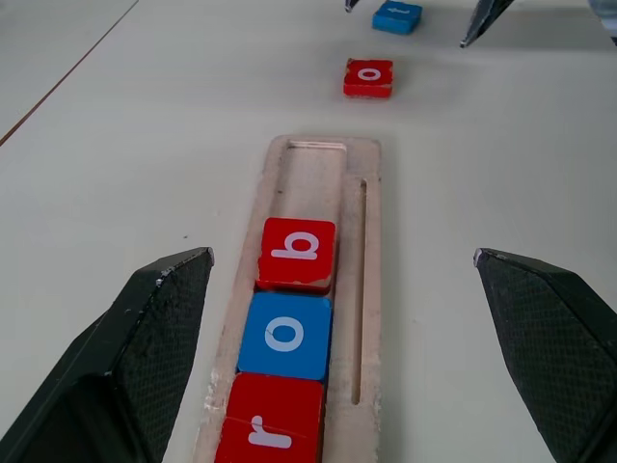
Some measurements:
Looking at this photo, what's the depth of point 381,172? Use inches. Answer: Somewhere near 7.6 in.
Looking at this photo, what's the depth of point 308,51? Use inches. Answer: Somewhere near 10.3 in.
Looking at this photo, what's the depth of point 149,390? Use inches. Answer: Somewhere near 2.6 in.
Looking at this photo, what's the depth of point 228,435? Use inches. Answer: Somewhere near 4.7 in.
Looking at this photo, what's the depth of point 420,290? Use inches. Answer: Somewhere near 6.1 in.
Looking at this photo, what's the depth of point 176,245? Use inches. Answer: Somewhere near 6.6 in.
